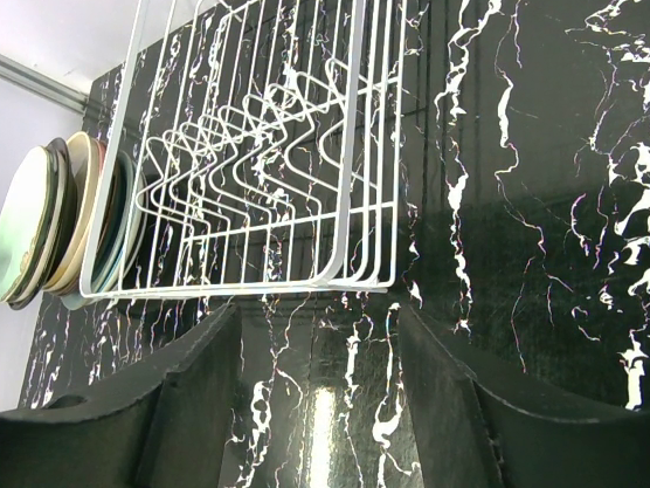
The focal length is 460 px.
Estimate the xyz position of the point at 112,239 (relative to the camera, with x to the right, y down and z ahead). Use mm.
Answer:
(-253, -6, 543)

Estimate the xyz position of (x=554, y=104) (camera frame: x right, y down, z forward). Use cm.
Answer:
(16.0, -9.7, 32.0)

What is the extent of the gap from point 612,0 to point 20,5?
0.766 metres

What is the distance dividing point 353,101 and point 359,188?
0.425ft

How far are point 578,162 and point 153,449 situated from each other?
31.2 cm

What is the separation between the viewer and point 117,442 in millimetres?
60

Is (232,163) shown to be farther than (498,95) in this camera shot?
Yes

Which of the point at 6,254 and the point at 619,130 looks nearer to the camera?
the point at 619,130

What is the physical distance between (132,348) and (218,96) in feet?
1.090

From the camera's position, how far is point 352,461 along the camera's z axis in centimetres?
34.2

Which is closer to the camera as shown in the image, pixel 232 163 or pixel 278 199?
pixel 278 199

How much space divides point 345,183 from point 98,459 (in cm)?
22.3

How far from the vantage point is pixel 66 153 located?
529mm

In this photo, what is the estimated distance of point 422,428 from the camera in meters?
0.114

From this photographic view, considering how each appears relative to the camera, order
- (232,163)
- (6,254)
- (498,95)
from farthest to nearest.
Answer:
(6,254) > (232,163) > (498,95)

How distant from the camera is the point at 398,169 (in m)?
0.384

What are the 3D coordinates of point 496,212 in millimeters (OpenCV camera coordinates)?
(122, -22, 325)

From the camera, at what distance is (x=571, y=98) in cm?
31.4

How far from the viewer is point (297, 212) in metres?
0.446

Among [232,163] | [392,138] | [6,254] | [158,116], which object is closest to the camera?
[392,138]

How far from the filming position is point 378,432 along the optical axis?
0.336 meters

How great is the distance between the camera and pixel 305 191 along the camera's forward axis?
446mm

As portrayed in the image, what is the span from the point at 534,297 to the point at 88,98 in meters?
0.861
